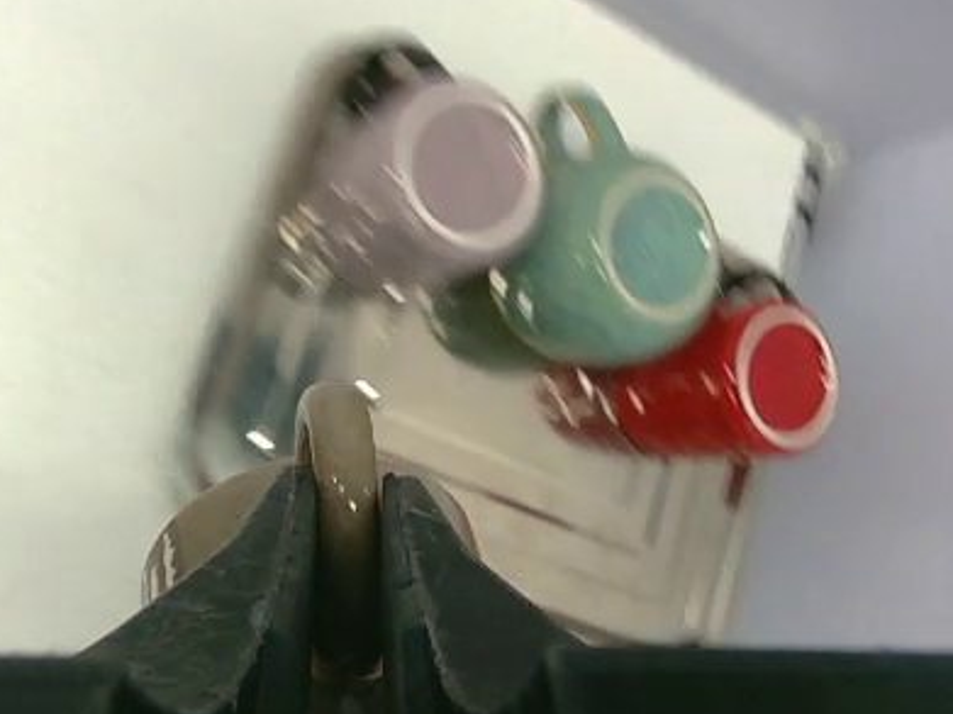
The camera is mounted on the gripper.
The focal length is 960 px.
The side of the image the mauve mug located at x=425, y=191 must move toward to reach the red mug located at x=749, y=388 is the right.
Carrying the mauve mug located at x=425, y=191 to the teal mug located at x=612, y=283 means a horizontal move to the right in the frame.
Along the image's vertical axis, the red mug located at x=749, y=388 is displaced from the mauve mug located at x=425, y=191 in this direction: down.
